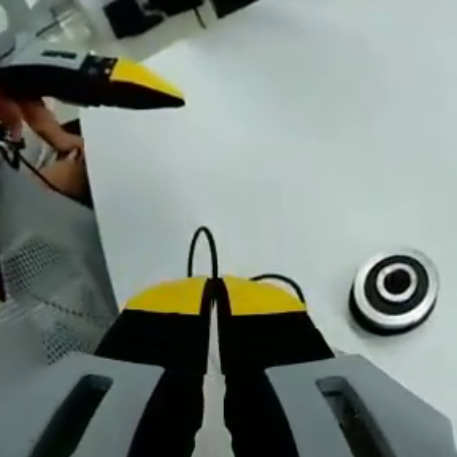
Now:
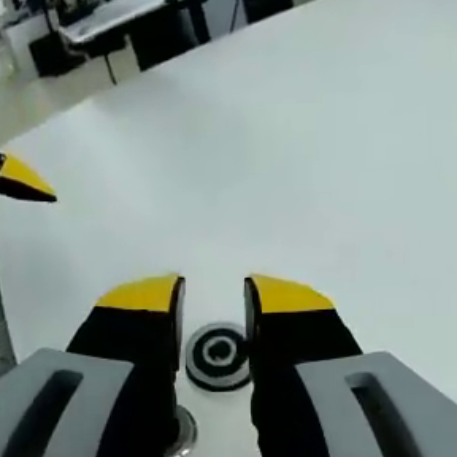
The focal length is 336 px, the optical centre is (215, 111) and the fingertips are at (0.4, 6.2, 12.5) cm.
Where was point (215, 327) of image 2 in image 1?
[386, 255]
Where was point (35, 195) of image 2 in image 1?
[158, 100]
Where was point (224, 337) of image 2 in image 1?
[401, 264]
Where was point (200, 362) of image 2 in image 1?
[374, 298]
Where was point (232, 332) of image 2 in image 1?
[407, 259]
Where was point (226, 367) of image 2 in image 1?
[402, 303]
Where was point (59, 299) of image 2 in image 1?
[162, 239]
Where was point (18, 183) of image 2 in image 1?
[135, 86]
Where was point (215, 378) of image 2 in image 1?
[392, 317]
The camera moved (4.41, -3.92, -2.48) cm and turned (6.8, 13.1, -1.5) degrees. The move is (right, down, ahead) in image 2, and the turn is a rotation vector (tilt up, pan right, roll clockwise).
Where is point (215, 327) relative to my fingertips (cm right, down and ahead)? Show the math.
In image 1: (386, 255)
Lens distortion: too large to triangulate
Depth by eye ≈ 16.6 cm
Right of the camera ≈ 0.0 cm
Down from the camera ≈ 12.5 cm
Offset = (right, down, depth) - fingertips = (0.0, 12.5, 16.6) - (0.4, 6.2, 12.5) = (-0.4, 6.3, 4.1) cm
If I closed now, would that point be between the fingertips? no
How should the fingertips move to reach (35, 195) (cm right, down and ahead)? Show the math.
In image 1: (158, 100)
Lens distortion: too large to triangulate
Depth by eye ≈ 21.3 cm
Right of the camera ≈ -13.0 cm
Down from the camera ≈ 6.1 cm
Offset = (right, down, depth) - fingertips = (-13.0, 6.1, 21.3) - (0.4, 6.2, 12.5) = (-13.4, -0.1, 8.8) cm
If I closed now, would that point be between the fingertips? no
